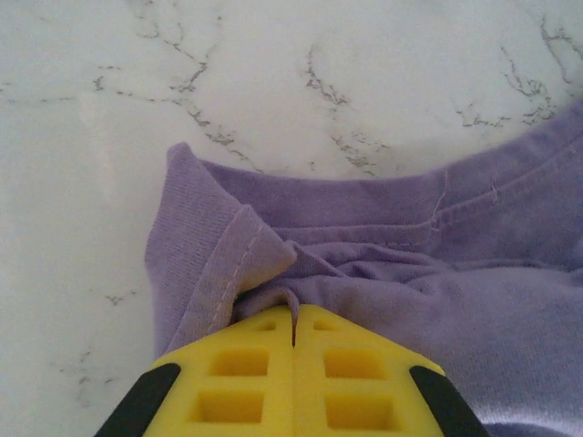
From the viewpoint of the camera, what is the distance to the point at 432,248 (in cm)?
10.8

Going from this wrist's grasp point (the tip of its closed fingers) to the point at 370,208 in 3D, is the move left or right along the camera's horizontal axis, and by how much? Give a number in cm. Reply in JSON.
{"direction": "right", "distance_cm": 2.2}

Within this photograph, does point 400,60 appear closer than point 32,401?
No

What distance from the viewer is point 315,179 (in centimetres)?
10.2

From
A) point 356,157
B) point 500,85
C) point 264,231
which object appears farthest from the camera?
point 500,85

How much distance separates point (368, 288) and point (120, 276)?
62 mm

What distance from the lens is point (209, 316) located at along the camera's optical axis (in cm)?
7.7

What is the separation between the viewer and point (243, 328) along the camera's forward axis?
79 mm

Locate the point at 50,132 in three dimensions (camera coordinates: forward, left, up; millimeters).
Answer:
(81, 55, 19)

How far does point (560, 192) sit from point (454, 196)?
4.7cm

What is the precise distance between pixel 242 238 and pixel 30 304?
0.050 metres

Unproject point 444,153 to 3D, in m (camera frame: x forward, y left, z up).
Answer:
(0.118, -0.051, 0.021)

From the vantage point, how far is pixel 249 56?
0.096 meters

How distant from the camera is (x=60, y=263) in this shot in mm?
81

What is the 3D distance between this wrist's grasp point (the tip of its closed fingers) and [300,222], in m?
0.028

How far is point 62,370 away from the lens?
3.17 inches

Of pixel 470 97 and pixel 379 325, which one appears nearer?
pixel 379 325

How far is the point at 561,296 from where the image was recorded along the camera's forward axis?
0.315 feet

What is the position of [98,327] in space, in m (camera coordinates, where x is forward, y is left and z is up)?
(0.083, 0.045, -0.026)

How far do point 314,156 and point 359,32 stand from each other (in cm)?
4.2

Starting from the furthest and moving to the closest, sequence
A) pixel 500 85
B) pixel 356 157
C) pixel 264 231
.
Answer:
1. pixel 500 85
2. pixel 356 157
3. pixel 264 231

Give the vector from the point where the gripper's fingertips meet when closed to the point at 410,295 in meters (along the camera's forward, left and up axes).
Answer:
(0.001, -0.031, 0.009)

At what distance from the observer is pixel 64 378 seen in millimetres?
81

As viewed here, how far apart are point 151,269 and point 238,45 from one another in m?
0.063

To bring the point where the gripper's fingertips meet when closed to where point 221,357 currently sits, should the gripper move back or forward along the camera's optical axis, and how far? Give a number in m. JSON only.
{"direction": "back", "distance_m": 0.024}

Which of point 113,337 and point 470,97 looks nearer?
point 113,337
